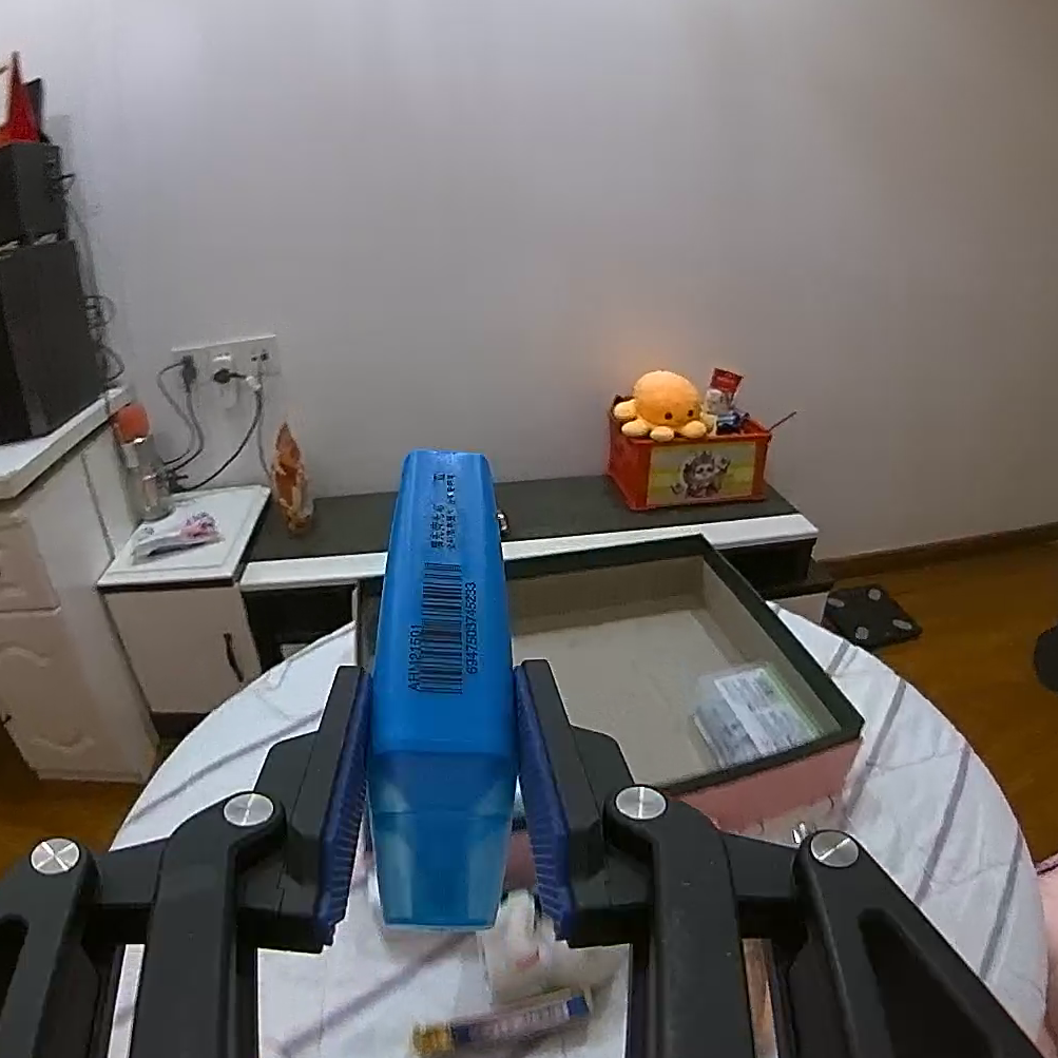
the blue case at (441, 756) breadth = 2.3 cm
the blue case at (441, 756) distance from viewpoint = 9.6 cm
